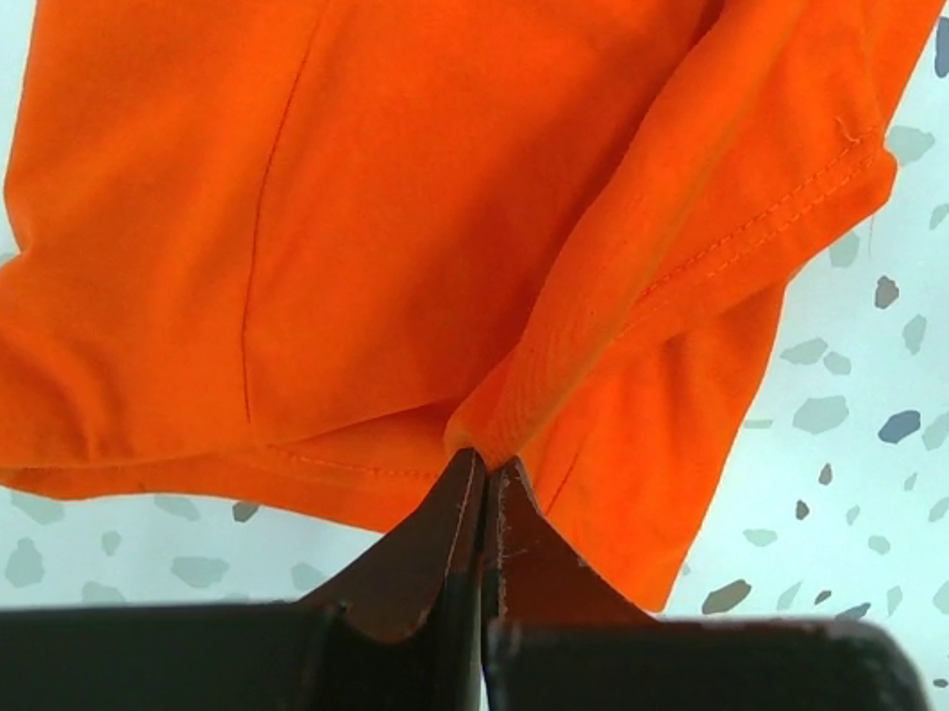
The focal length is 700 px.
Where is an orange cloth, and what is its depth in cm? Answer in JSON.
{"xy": [376, 193], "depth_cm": 19.6}
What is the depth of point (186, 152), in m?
0.187
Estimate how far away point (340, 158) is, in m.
0.192
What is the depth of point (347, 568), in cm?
8.6
